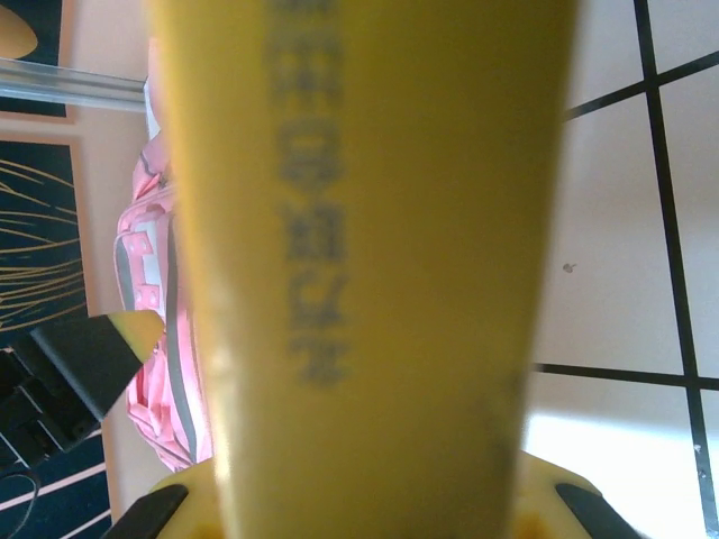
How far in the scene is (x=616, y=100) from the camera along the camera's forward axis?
0.155 m

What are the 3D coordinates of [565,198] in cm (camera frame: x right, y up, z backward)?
(8.1, 3.0, -17.4)

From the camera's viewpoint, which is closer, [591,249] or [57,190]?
[591,249]

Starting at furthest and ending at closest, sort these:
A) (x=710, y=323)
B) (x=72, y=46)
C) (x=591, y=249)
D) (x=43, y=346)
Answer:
(x=72, y=46), (x=43, y=346), (x=591, y=249), (x=710, y=323)

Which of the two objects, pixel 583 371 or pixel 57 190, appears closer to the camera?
pixel 583 371

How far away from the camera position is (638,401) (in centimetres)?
15.9

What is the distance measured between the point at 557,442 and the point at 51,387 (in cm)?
25.4

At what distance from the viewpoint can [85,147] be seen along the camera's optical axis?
2.347ft

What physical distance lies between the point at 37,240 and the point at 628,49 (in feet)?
2.554

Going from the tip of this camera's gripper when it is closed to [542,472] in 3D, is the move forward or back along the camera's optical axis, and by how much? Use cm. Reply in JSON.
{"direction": "back", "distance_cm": 2.8}

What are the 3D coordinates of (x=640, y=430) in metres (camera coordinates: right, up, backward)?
(0.102, -0.057, -0.159)

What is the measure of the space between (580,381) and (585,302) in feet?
0.105

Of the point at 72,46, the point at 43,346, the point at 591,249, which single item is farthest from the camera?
the point at 72,46

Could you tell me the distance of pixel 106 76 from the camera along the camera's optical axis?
70.7 cm

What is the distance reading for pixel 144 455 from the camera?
0.715m

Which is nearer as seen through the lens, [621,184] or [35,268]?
[621,184]

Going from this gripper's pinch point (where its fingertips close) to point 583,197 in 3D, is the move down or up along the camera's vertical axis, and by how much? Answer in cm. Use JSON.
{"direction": "up", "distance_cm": 6.4}

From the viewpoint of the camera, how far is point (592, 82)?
16.1cm

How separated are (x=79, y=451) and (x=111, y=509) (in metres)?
0.105

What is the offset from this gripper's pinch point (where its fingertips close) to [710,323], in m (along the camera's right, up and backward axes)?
(0.110, 0.019, -0.047)

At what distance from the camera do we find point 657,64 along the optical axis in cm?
14.4

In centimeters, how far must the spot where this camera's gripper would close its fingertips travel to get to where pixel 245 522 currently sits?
4.0

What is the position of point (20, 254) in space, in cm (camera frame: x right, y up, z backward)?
(-50.5, 3.0, -65.5)

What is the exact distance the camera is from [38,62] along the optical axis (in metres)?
0.654

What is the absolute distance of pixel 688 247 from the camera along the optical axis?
0.142m

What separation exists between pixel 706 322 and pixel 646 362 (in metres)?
0.024

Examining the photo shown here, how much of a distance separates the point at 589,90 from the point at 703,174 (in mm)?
50
